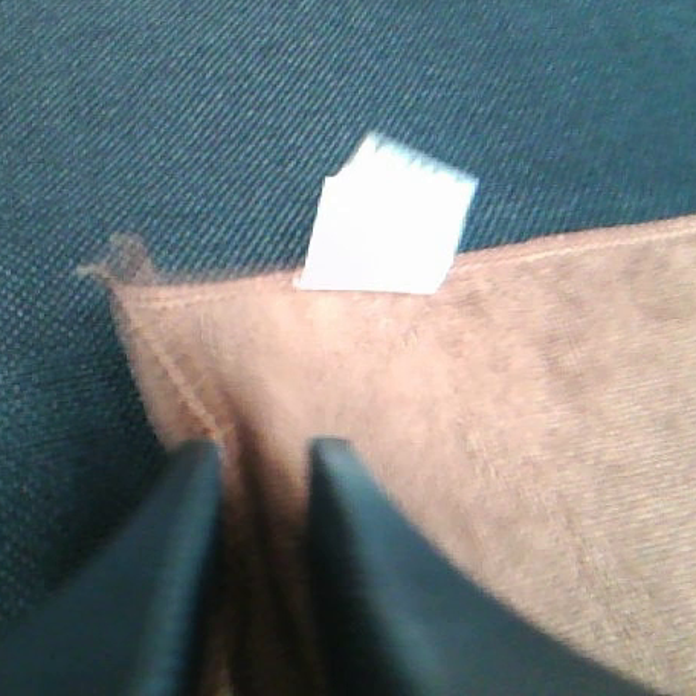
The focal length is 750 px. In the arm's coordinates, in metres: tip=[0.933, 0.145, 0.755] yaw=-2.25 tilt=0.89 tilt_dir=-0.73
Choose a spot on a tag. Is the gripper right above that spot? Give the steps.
Tag: pixel (386, 215)
Spot straight below the gripper: (256, 509)
Offset right in the image ≈ 0.031 m
Offset up in the image ≈ 0.071 m
Image right, in the arm's axes = (cos(yaw), sin(yaw)) = (cos(-2.25), sin(-2.25)) = (-0.628, -0.778)
Image up, in the arm's axes = (-sin(yaw), cos(yaw)) = (0.778, -0.628)
Move = offset right · image right + offset up · image up = 0.031 · (-0.628, -0.778) + 0.071 · (0.778, -0.628) = (0.036, -0.069) m
Target = tip + move = (0.933, 0.145) + (0.036, -0.069) = (0.969, 0.076) m
Length of the move = √(0.036² + (-0.069)²) = 0.078 m
Lined up (within 0.02 m)? 0.078 ≥ 0.02, so no
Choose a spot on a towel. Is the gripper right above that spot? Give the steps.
Towel: pixel (510, 406)
Spot straight below the gripper: (256, 509)
Offset right in the image ≈ 0.052 m
Offset up in the image ≈ 0.024 m
Image right, in the arm's axes = (cos(yaw), sin(yaw)) = (cos(-2.25), sin(-2.25)) = (-0.628, -0.778)
Image up, in the arm's axes = (-sin(yaw), cos(yaw)) = (0.778, -0.628)
Move = offset right · image right + offset up · image up = 0.052 · (-0.628, -0.778) + 0.024 · (0.778, -0.628) = (-0.014, -0.056) m
Target = tip + move = (0.933, 0.145) + (-0.014, -0.056) = (0.919, 0.089) m
Length of the move = √((-0.014)² + (-0.056)²) = 0.058 m
Lined up (within 0.02 m)? 0.058 ≥ 0.02, so no
